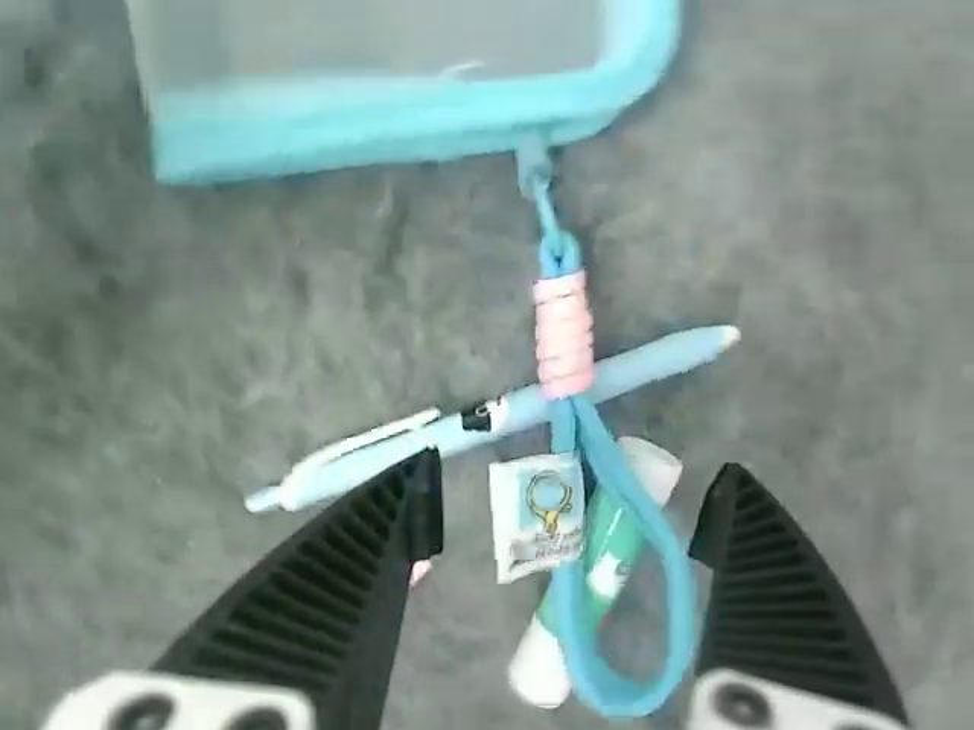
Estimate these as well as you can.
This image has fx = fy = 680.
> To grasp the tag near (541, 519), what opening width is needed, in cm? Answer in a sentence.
To grasp the tag near (541, 519), the gripper must open about 2.6 centimetres.
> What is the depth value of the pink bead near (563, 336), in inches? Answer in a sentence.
The pink bead near (563, 336) is at a depth of 7.0 inches.
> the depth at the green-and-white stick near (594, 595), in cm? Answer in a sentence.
Along the camera's viewing axis, the green-and-white stick near (594, 595) is 19.7 centimetres out.
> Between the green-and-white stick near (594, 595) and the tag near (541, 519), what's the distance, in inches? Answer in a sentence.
In the real scene, the green-and-white stick near (594, 595) and the tag near (541, 519) are separated by 1.2 inches, point to point.
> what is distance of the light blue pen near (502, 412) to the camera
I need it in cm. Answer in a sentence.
From the viewpoint of this photo, the light blue pen near (502, 412) is 19.5 centimetres away.
